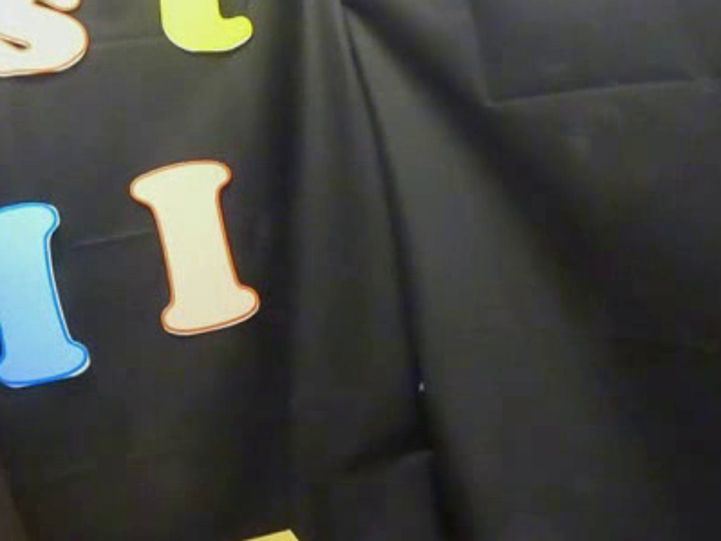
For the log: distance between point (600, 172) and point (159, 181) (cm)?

60.9 cm

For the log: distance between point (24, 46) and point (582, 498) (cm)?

108.4 cm

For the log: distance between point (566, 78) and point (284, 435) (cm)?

74.1 cm

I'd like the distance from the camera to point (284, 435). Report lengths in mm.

890 mm

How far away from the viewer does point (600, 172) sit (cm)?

68.8 cm

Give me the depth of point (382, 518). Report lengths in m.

0.906 m

